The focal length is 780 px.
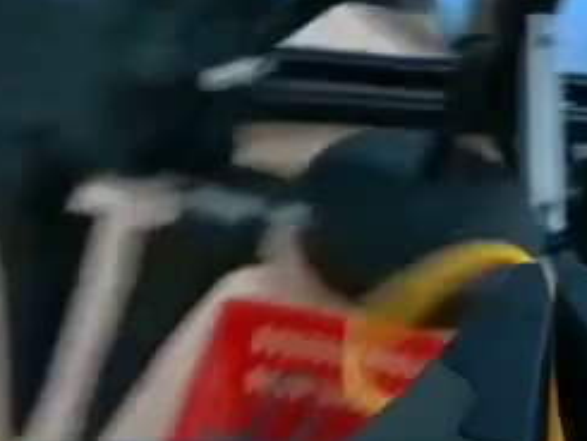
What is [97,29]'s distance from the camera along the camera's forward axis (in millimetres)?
185

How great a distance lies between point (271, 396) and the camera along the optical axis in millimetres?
378

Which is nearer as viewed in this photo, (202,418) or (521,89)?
(202,418)

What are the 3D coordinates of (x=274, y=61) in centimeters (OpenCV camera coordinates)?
(-1.3, -11.9, 59.3)

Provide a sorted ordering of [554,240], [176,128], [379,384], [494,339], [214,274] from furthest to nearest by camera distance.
[554,240], [379,384], [214,274], [176,128], [494,339]

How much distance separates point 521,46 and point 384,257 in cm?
19.3

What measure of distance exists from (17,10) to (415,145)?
1.173ft

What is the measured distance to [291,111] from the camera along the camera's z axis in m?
0.564

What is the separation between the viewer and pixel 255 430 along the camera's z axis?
0.377 m

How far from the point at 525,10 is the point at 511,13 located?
0.034 ft

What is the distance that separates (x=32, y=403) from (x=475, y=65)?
1.231 ft

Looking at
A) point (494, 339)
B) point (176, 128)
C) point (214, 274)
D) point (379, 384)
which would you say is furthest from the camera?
point (379, 384)

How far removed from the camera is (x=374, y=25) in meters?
0.690

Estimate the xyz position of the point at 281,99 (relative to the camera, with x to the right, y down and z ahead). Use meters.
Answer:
(-0.007, -0.086, 0.566)

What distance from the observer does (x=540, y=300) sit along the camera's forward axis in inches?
3.49

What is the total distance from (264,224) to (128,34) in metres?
0.074

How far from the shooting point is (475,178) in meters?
0.495

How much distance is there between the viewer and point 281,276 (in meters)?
0.457

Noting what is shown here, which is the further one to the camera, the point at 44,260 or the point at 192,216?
the point at 44,260

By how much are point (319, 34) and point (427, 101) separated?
0.131 meters

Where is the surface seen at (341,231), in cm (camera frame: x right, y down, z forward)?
(2.8, 0.6, 44.6)

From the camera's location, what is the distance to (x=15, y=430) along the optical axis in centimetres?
25.6

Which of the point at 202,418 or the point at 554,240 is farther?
the point at 554,240
